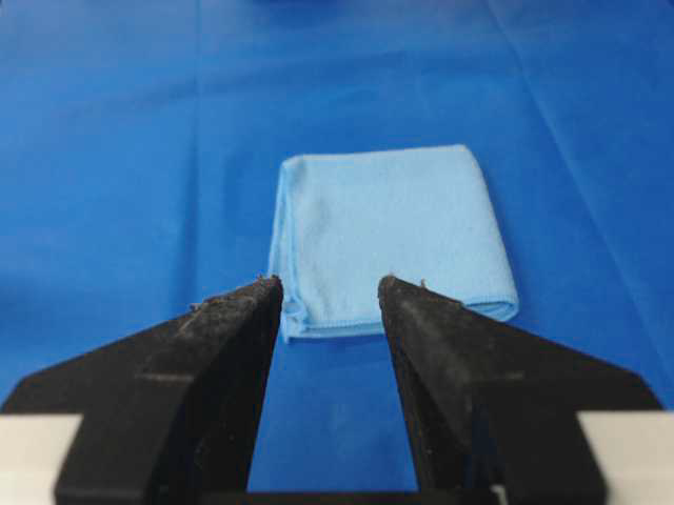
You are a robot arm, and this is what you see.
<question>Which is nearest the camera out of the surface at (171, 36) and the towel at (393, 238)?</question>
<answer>The towel at (393, 238) is closest.</answer>
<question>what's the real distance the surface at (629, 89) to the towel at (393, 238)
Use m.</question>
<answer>About 0.268 metres apart.</answer>
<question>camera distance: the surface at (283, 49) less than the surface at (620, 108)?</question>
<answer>no</answer>
